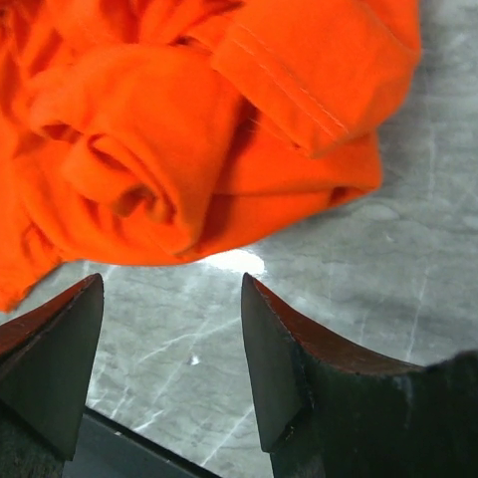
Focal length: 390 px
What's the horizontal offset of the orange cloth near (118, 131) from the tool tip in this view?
Around 0.9 inches to the left.
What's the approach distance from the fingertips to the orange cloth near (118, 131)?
Still 2.4 inches.
